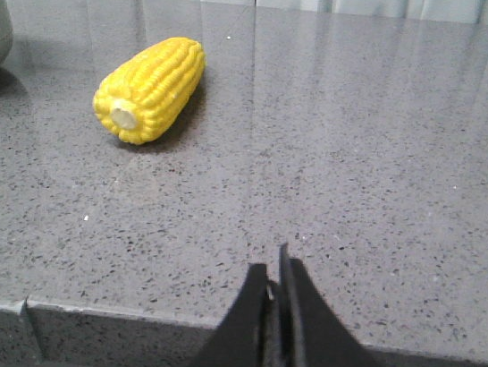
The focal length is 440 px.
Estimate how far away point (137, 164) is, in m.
0.285
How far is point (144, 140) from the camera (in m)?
0.291
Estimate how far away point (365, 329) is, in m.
0.184
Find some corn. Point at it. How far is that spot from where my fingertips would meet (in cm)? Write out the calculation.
Where the fingertips would meet: pixel (280, 296), depth ≈ 11.7 cm
Corn: pixel (139, 100), depth ≈ 27.9 cm
Forward = object depth - fingertip depth = 27.9 - 11.7 = 16.2 cm
Right of the fingertips ≈ -8.4 cm
Down from the fingertips ≈ -7.9 cm
Distance = sqrt(forward^2 + right^2 + down^2) = sqrt(16.2^2 + (-8.4)^2 + (-7.9)^2) = 19.9 cm
